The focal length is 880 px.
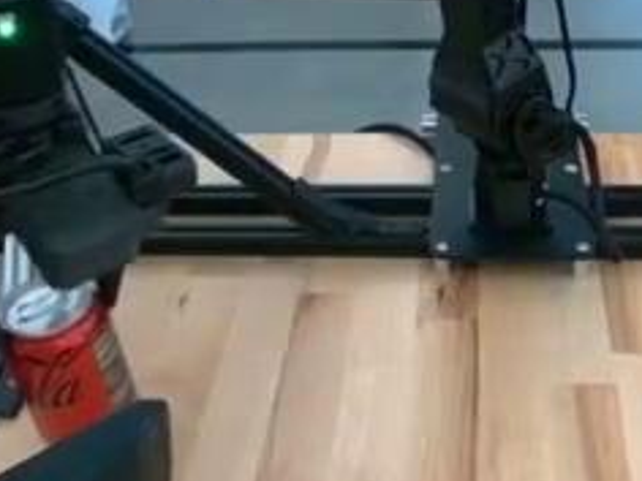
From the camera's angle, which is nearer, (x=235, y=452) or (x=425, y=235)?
(x=235, y=452)

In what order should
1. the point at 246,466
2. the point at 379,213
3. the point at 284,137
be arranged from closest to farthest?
the point at 246,466
the point at 379,213
the point at 284,137

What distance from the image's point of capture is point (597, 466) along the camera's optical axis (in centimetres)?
53.1

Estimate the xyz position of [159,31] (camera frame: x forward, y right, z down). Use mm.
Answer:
(3129, -558, -726)

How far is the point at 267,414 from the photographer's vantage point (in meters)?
0.592

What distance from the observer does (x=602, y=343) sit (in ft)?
2.004

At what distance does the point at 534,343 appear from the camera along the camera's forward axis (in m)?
0.618

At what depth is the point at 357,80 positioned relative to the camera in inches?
106.64

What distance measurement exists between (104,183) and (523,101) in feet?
1.014

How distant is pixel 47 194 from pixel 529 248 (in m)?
0.377

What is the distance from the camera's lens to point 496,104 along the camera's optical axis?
1.980ft

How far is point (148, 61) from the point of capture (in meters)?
2.968

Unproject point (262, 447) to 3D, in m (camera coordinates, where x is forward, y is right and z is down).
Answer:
(0.571, -0.037, 0.136)

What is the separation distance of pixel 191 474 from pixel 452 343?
204 mm

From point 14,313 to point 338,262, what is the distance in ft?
0.944

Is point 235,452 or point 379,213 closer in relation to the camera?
point 235,452

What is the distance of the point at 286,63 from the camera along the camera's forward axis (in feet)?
9.350

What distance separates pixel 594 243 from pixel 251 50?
2.405m

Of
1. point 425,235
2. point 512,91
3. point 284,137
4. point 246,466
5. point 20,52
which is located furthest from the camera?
point 284,137

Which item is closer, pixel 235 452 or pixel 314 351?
pixel 235 452

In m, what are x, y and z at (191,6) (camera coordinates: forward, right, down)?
(3.269, -0.465, -0.848)

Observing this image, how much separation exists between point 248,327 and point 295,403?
0.086 metres

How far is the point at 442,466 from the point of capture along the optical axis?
54.4 cm
